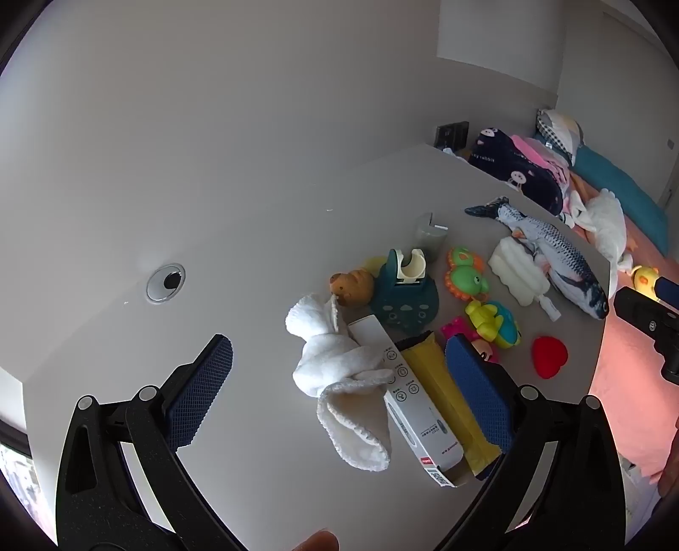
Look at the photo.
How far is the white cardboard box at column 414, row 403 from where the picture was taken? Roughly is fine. 7 inches
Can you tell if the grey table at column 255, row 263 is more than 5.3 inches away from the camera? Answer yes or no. yes
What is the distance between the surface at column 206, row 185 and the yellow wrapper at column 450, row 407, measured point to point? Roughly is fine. 14 inches
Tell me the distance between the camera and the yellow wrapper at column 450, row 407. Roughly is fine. 7 inches
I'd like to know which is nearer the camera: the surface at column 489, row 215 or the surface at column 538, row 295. the surface at column 538, row 295
